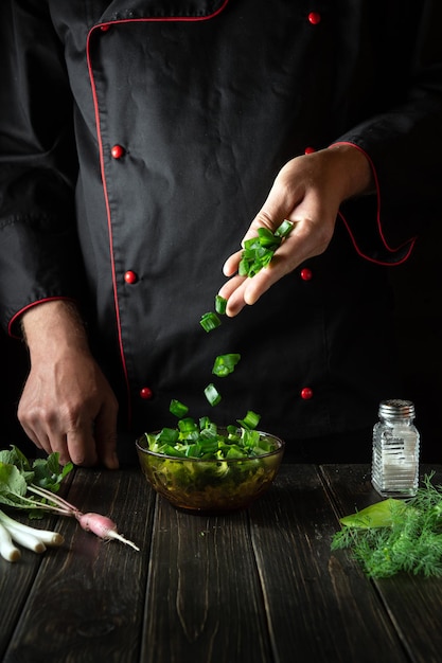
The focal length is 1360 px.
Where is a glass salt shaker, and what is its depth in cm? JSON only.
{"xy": [395, 450], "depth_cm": 134.9}
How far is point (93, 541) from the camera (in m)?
1.24
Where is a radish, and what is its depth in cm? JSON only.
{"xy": [83, 519], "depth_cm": 126.4}
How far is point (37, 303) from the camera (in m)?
1.57
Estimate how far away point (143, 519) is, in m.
1.29
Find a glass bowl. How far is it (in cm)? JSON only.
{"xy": [211, 478], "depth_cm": 126.3}
